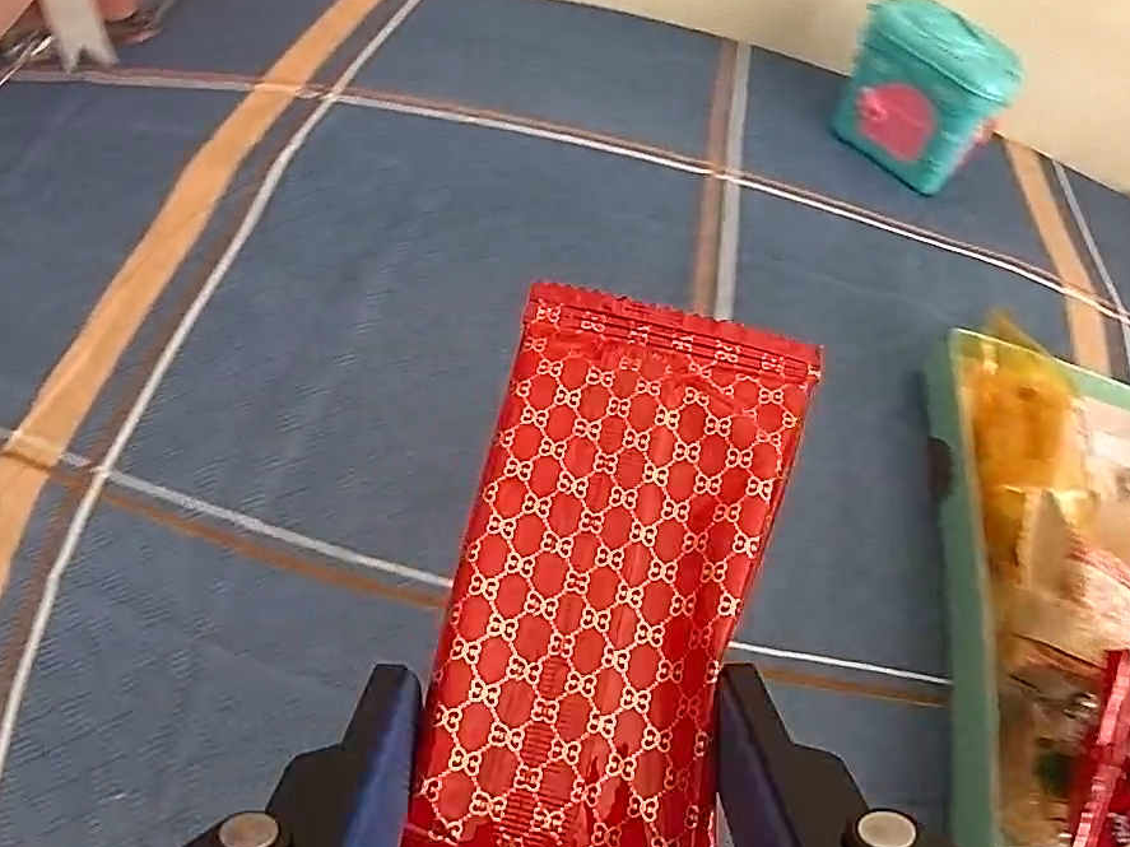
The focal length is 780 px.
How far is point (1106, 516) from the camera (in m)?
0.251
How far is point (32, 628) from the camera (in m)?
0.209
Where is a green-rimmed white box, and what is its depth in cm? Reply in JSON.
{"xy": [975, 768], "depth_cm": 21.1}
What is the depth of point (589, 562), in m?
0.128
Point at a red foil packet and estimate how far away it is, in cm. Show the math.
Position in the image: (649, 429)
Edges: (452, 594), (728, 640)
Span in pixels = √((728 − 452)² + (640 − 594)²) = 280 px
Real span ≈ 4.6 cm
Distance from the camera = focal length × real span / span in pixels = 780 × 4.6 / 280 = 12.8 cm
